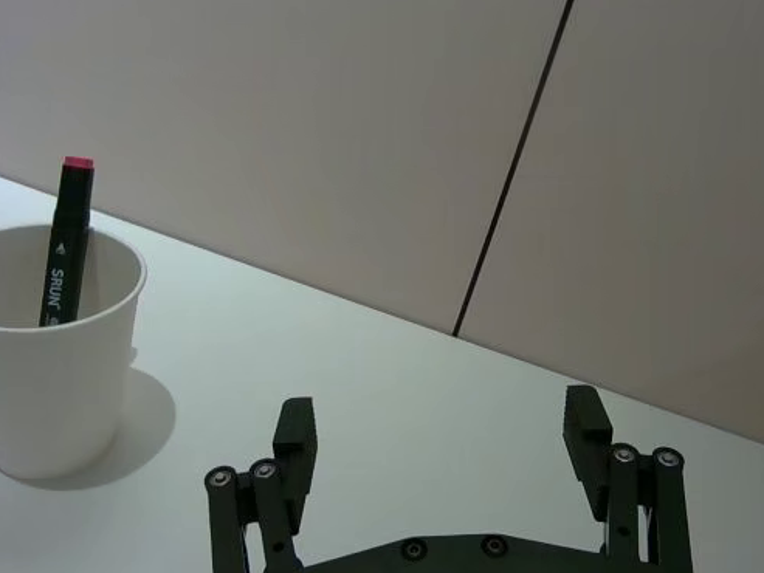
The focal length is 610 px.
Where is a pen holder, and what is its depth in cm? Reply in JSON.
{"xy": [34, 386], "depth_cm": 30.7}
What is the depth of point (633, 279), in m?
0.518
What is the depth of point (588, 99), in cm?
46.4
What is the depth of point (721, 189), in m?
0.471
